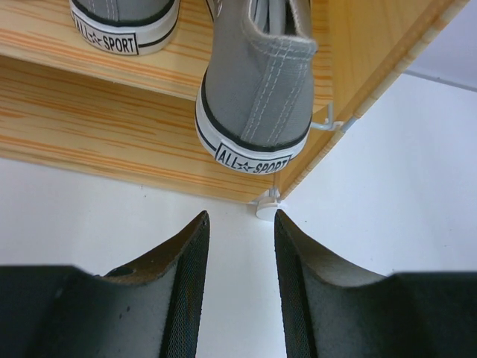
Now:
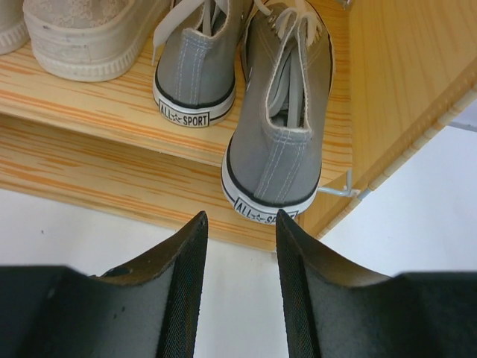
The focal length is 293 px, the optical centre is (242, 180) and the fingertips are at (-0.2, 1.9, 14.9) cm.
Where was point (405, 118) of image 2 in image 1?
[395, 30]
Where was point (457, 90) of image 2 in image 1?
out of view
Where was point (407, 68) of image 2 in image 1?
out of view
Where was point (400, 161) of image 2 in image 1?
[392, 77]
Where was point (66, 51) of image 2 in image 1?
out of view
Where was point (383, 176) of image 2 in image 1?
[371, 99]
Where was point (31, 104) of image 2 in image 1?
out of view
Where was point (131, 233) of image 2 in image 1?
[93, 192]
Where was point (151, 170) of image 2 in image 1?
[108, 120]
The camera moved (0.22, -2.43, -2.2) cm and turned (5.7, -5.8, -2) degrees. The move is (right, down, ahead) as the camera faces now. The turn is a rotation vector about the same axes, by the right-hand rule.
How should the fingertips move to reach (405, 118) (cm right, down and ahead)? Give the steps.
Match in image 1: (395, 30)
Lens distortion: small
Without the rotation = (395, 30) rotated by (-5.7, 5.8, 2) degrees = (432, 63)
Parallax in y = 63 - 118 = -55 px
Pixels from centre = 63 - 180 = -117 px
Depth = (focal length × move down - pixels from centre × move ahead) / parallax = (293 × (-2.43) - (-117) × (-2.2)) / (-55) = (-711.99 - 257.4) / (-55) = -969.39 / (-55) = 17.6 cm
Right of the camera = (x - centre x) × depth / focal length = (405 - 242) × 17.6 / 293 = 9.8 cm
Down from the camera = (y - centre y) × depth / focal length = (118 - 180) × 17.6 / 293 = -3.7 cm
Offset = (right, down, depth) - fingertips = (9.8, -3.7, 17.6) - (-0.2, 1.9, 14.9) = (10.0, -5.6, 2.7) cm
If I closed now, would that point be between the fingertips? no
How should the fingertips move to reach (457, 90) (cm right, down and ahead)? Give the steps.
Match in image 1: out of view, so can't triangulate
Depth by eye ≈ 13.4 cm
Right of the camera ≈ 10.0 cm
Down from the camera ≈ -4.2 cm
Offset = (right, down, depth) - fingertips = (10.0, -4.2, 13.4) - (-0.2, 1.9, 14.9) = (10.2, -6.1, -1.5) cm
If I closed now, would that point be between the fingertips? no
